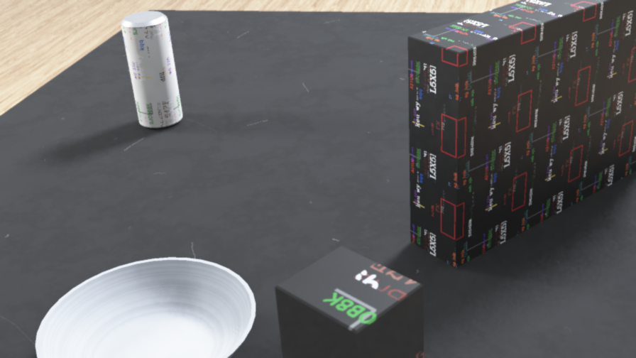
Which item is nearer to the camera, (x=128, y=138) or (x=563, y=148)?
(x=563, y=148)

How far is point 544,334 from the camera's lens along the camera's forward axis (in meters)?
0.603

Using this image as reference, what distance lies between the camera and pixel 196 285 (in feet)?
2.148

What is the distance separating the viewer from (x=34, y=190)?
2.833 ft

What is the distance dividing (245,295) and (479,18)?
292 millimetres

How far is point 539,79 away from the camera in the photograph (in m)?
0.664

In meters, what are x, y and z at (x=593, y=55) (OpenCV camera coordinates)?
(0.238, -0.106, 0.698)

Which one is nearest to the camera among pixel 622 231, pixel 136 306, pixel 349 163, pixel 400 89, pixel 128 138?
pixel 136 306

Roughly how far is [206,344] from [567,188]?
362mm

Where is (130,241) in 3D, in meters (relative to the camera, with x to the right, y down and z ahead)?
(-0.176, 0.059, 0.758)

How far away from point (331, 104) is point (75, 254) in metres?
0.398

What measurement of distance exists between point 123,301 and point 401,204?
0.284 m

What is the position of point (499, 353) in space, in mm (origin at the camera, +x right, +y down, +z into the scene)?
(132, 127, 589)

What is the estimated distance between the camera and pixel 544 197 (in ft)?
2.393

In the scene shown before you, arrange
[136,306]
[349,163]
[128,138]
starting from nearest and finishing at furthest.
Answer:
[136,306] → [349,163] → [128,138]

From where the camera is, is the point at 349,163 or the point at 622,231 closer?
the point at 622,231

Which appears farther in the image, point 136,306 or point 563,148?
point 563,148

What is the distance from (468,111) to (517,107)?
0.193 feet

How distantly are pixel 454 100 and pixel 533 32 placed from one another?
8.9 centimetres

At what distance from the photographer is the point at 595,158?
2.486ft

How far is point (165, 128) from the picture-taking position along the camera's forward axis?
980mm

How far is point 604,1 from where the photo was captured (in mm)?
681

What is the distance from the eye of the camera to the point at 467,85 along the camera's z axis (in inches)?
24.10
